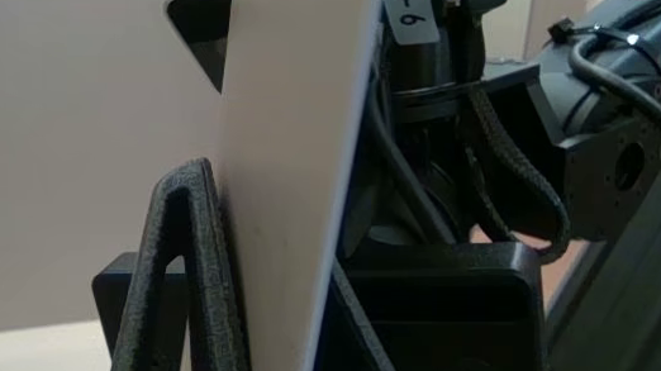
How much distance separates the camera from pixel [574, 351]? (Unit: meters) Approx. 0.369 meters.
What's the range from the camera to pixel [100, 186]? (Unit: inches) Approx. 43.3 inches.
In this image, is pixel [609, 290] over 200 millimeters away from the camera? Yes.
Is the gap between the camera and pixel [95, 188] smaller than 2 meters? Yes.
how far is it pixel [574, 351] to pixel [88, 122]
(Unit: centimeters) Approx. 82.7 centimeters.
